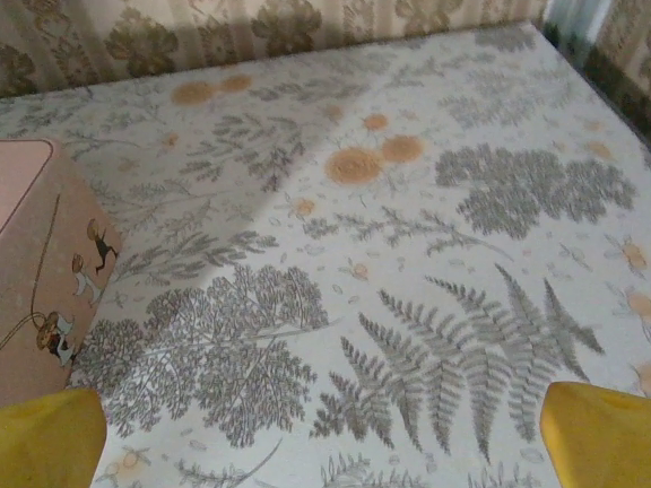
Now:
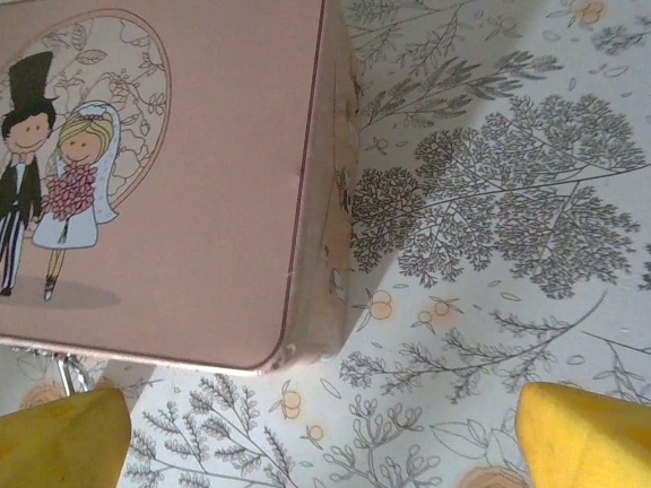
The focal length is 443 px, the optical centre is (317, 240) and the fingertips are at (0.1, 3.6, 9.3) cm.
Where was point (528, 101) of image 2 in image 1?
[248, 269]
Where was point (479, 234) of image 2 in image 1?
[184, 382]
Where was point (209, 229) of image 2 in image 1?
out of view
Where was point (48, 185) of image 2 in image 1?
out of view
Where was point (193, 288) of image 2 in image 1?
out of view
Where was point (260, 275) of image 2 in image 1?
out of view
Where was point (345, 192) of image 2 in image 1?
[55, 336]
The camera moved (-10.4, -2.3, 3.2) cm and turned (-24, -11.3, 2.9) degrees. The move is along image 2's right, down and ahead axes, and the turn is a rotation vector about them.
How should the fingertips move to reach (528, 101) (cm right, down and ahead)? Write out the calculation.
Same point in image 1: (248, 269)
Lens distortion: small
With the camera's turn undone = (248, 269) rotated by (24, 11.3, -2.9) degrees = (332, 78)
Parallax in x = 332 − 528 = -196 px
Pixels from centre = 332 − 317 = 15 px
Depth = (focal length × move right − pixels from centre × move ahead) ÷ parallax = (443 × (-10.4) − 15 × 3.2) ÷ (-196) = (-4607.2 − 48) ÷ (-196) = -4655.2 ÷ (-196) = 23.8 cm
Right of the camera ≈ 11.5 cm
Down from the camera ≈ -7.6 cm
Offset = (right, down, depth) − fingertips = (11.5, -7.6, 23.8) − (0.1, 3.6, 9.3) = (11.4, -11.2, 14.5) cm
If I closed now, would that point be between the fingertips? no
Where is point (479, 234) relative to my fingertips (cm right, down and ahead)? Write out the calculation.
Same point in image 1: (184, 382)
Lens distortion: small
With the camera's turn undone = (184, 382) rotated by (24, 11.3, -2.9) degrees = (282, 193)
Parallax in x = 282 − 479 = -197 px
Pixels from centre = 282 − 317 = -35 px
Depth = (focal length × move right − pixels from centre × move ahead) ÷ parallax = (443 × (-10.4) − (-35) × 3.2) ÷ (-197) = (-4607.2 − (-112)) ÷ (-197) = -4495.2 ÷ (-197) = 22.8 cm
Right of the camera = (x − centre x) × depth ÷ focal length = (479 − 317) × 22.8 ÷ 443 = 8.3 cm
Down from the camera = (y − centre y) × depth ÷ focal length = (234 − 240) × 22.8 ÷ 443 = -0.3 cm
Offset = (right, down, depth) − fingertips = (8.3, -0.3, 22.8) − (0.1, 3.6, 9.3) = (8.2, -3.9, 13.5) cm
If I closed now, would that point be between the fingertips? no
